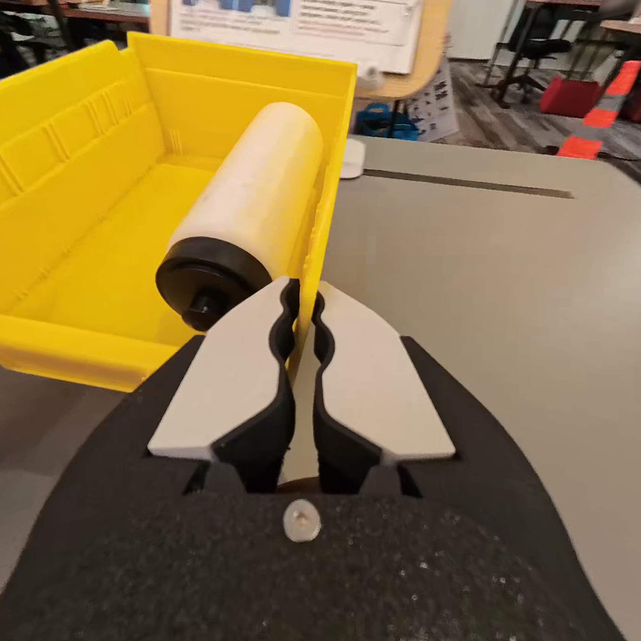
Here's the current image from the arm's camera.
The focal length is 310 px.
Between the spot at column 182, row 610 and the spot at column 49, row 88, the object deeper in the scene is the spot at column 49, row 88.
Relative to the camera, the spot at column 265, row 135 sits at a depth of 0.215 metres.
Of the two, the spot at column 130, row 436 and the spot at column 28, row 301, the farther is the spot at column 28, row 301.
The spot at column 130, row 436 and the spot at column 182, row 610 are 0.035 metres apart.
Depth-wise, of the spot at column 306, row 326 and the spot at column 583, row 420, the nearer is the spot at column 306, row 326.
